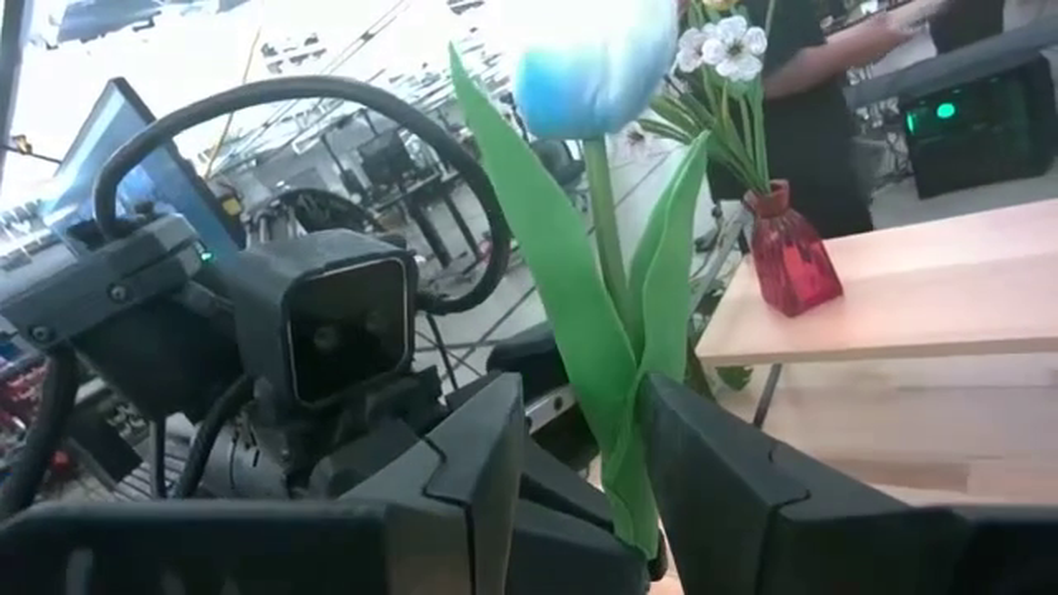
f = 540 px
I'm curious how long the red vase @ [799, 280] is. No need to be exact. Approximately 11 centimeters
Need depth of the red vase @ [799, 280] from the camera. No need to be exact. Approximately 46 centimeters
